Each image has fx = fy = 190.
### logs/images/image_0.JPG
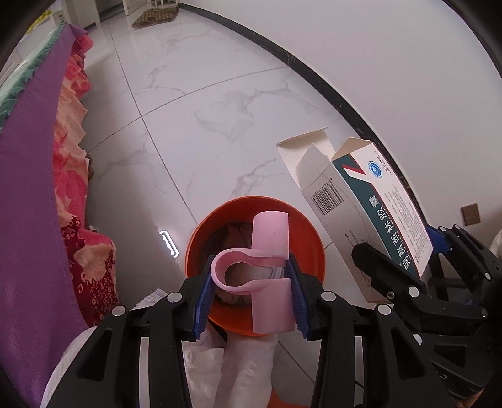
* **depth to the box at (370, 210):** 3.7 in
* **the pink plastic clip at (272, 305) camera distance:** 3.3 in
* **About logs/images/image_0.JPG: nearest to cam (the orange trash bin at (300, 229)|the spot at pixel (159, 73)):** the orange trash bin at (300, 229)
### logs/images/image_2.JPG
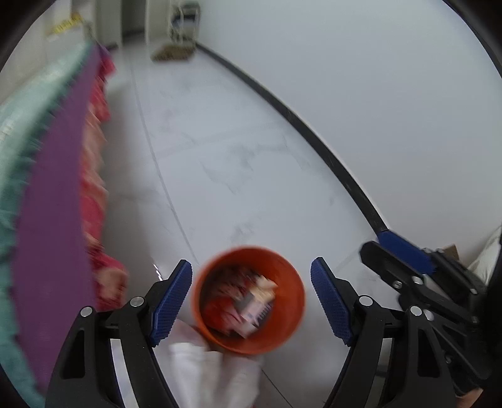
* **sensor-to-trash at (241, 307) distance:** 19.5 in
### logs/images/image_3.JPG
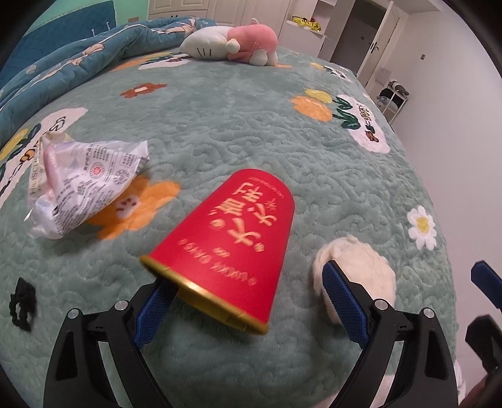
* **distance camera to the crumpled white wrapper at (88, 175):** 4.3 in
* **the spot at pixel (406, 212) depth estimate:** 7.3 in
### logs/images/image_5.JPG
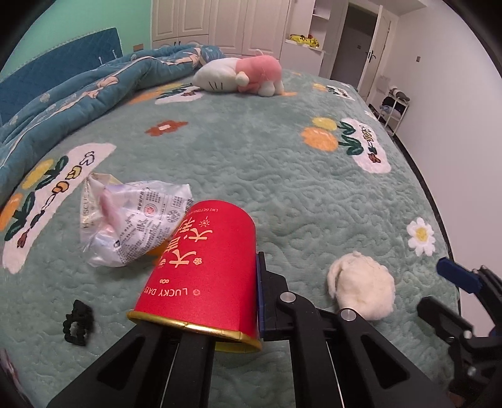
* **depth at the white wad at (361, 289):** 5.5 in
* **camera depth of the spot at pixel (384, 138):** 16.0 in
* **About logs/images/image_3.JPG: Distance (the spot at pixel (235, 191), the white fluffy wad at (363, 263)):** 4.0 in
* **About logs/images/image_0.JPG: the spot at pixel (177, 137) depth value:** 23.6 in
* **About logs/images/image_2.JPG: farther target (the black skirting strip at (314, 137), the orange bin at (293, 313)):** the black skirting strip
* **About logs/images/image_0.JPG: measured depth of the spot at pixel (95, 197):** 20.1 in
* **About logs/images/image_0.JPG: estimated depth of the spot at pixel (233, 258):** 3.9 in
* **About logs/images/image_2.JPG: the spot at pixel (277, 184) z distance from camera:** 32.1 in
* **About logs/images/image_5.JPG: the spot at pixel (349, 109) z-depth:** 20.1 in
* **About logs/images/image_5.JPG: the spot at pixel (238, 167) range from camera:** 10.2 in
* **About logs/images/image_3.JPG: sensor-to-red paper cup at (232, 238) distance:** 3.2 in
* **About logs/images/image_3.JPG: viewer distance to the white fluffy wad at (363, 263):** 4.6 in
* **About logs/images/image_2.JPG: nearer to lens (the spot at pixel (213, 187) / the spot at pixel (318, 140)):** the spot at pixel (213, 187)
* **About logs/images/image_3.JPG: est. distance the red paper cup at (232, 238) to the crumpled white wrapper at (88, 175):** 5.1 in
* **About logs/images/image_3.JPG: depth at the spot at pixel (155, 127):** 7.7 in
